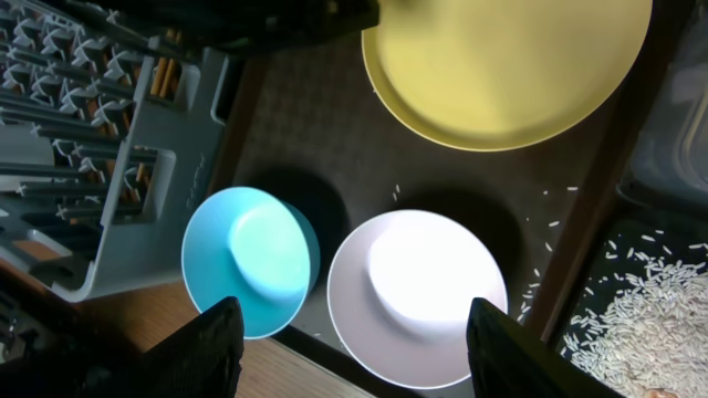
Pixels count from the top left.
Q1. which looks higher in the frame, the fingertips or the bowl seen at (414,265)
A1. The bowl seen at (414,265) is higher in the frame.

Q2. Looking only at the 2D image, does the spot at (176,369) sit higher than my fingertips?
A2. No.

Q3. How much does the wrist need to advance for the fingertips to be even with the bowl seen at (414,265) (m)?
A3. Roughly 0.155 m.

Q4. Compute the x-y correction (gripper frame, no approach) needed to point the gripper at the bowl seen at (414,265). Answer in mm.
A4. The alignment correction needed for the bowl seen at (414,265) in the gripper's frame is 47 mm to the right and 89 mm down.

